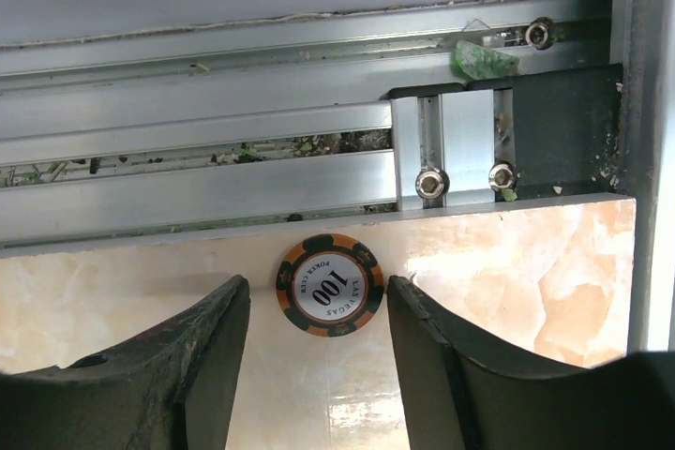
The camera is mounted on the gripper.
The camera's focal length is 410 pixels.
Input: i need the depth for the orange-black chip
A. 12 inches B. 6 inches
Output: B
